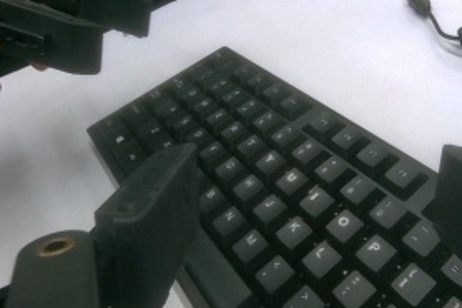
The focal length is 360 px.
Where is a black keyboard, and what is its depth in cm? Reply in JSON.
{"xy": [321, 262], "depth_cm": 15.7}
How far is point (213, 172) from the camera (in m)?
0.21
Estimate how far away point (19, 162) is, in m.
0.28
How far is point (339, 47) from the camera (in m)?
0.31
